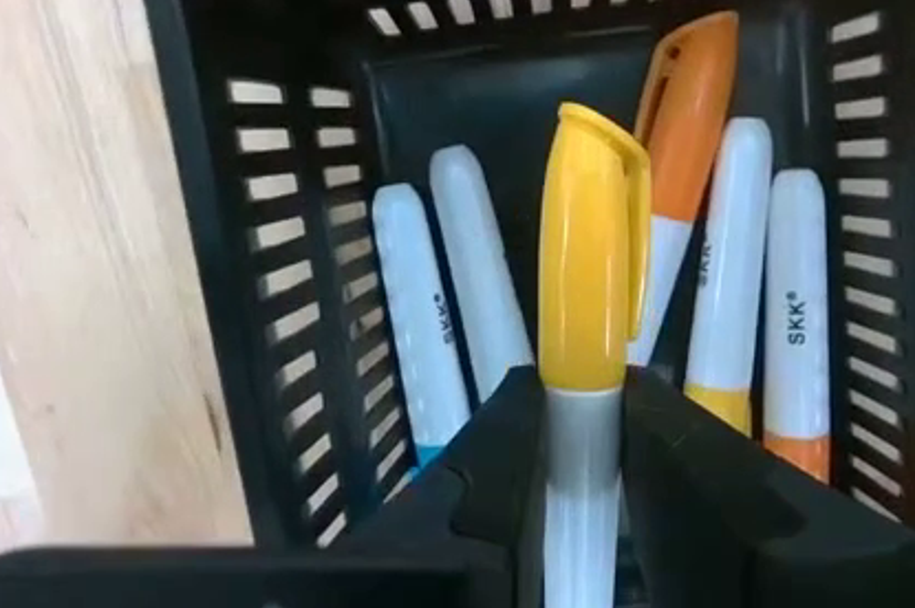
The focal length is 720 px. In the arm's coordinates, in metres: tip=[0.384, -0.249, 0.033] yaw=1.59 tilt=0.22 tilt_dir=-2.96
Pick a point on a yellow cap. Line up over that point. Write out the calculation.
Yellow cap: pixel (591, 245)
Going straight down, the gripper lands at: (581, 388)
Gap right in the image ≈ 0.000 m
Gap up in the image ≈ 0.022 m
Image right, in the arm's axes = (cos(yaw), sin(yaw)) = (cos(1.59), sin(1.59)) = (-0.019, 1.000)
Image up, in the arm's axes = (-sin(yaw), cos(yaw)) = (-1.000, -0.019)
Move = gap right · image right + gap up · image up = 0.000 · (-0.019, 1.000) + 0.022 · (-1.000, -0.019) = (-0.022, 0.000) m
Target = tip + move = (0.384, -0.249) + (-0.022, 0.000) = (0.362, -0.249) m
Distance to move = √((-0.022)² + 0.000²) = 0.022 m
Lined up before moving (within 0.02 m)? 0.022 ≥ 0.02, so no
